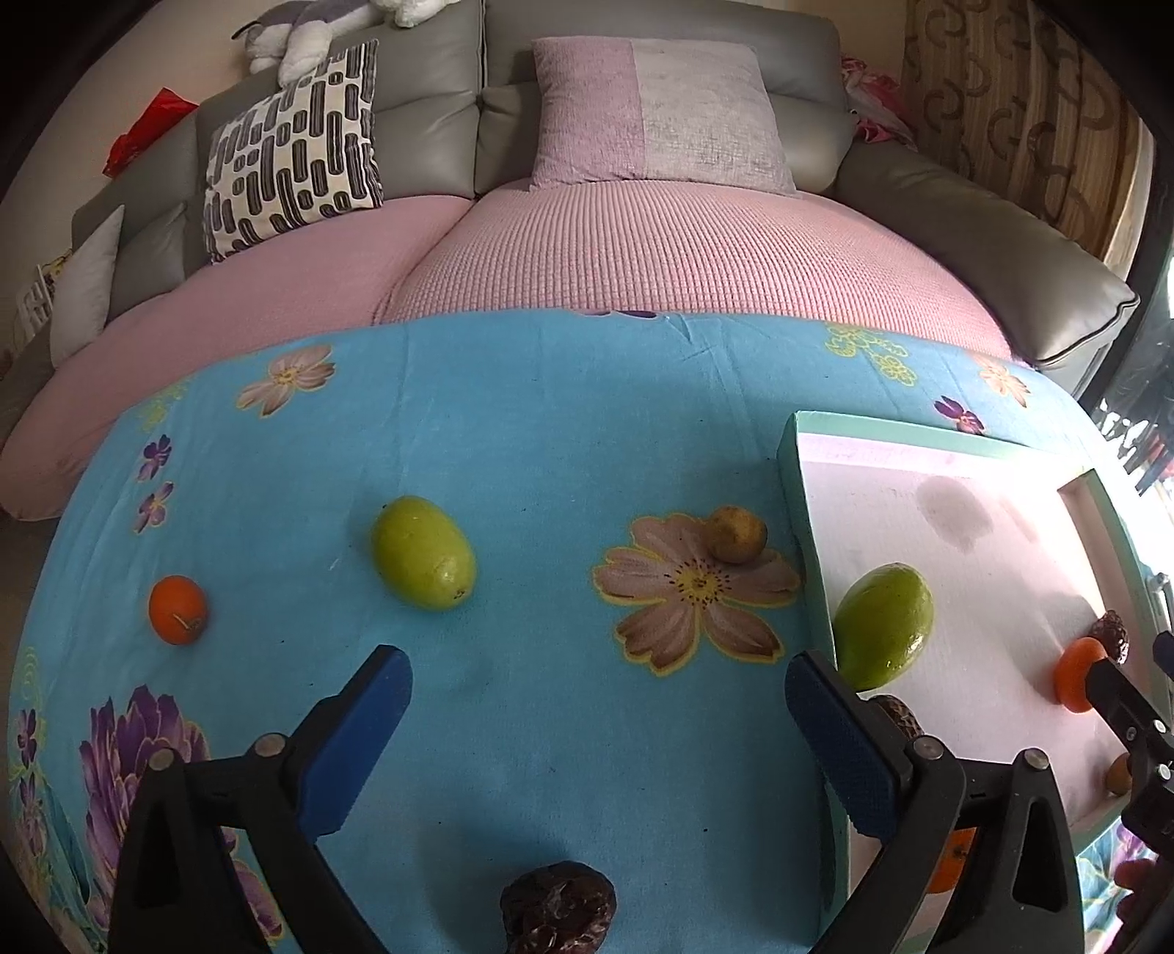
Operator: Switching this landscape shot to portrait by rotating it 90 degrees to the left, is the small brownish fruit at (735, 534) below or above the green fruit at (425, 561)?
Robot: above
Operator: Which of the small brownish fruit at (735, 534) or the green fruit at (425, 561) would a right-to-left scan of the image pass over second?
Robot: the green fruit
